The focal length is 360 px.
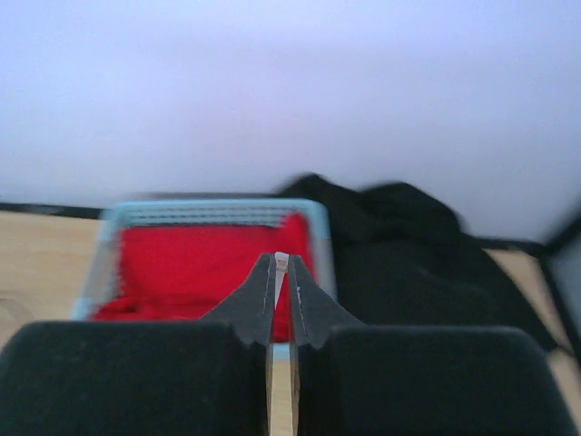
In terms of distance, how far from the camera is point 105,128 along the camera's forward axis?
476mm

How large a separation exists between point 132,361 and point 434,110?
450mm

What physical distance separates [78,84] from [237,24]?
0.21m

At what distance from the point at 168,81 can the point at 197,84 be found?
34 mm

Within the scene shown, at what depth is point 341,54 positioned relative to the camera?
37.3cm

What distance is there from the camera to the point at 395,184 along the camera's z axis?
20.18 inches

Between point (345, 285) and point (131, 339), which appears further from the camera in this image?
point (345, 285)

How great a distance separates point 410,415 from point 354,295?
44.3 cm

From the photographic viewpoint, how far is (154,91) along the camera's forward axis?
16.74 inches

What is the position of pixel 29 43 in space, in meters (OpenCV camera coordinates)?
(-0.289, -0.194, 0.388)

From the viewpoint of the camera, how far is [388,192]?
0.51m

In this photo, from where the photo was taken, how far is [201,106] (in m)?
0.44

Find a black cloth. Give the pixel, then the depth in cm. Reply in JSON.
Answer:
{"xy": [400, 245], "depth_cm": 48.3}

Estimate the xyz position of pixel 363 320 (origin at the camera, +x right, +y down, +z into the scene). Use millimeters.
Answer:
(90, 127, 451)

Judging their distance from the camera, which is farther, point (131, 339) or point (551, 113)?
point (551, 113)

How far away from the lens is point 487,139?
1.459 ft

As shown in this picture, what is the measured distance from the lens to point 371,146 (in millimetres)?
468

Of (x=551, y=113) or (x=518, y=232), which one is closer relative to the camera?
(x=551, y=113)

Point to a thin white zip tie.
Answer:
(282, 262)

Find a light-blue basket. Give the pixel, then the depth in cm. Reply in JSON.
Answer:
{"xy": [208, 210], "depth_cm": 51.3}
